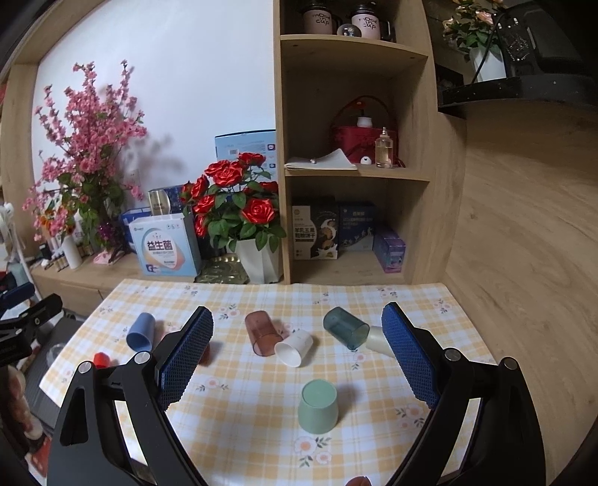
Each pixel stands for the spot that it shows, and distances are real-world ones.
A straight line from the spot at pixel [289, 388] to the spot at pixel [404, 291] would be 465 millimetres long.
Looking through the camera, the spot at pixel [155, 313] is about 579 millimetres away.
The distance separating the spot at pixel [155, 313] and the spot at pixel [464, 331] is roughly 877 millimetres.
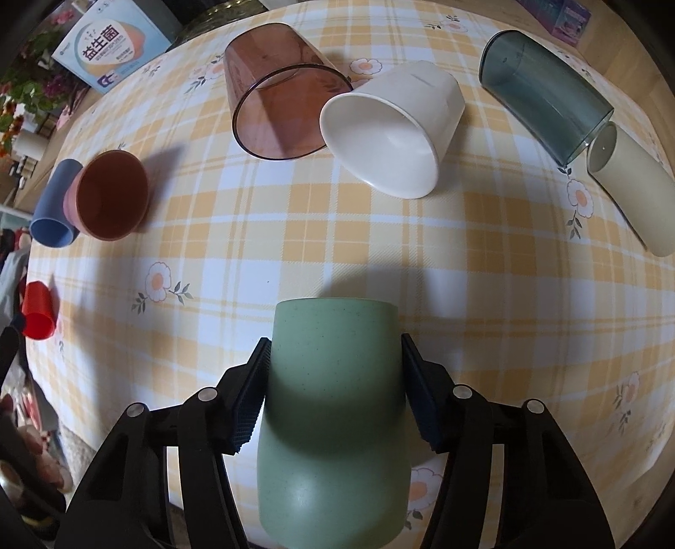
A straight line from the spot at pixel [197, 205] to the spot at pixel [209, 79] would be 159 millimetres long.
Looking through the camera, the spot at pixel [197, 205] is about 162 millimetres away.
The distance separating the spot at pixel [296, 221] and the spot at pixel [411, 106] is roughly 90 millimetres.
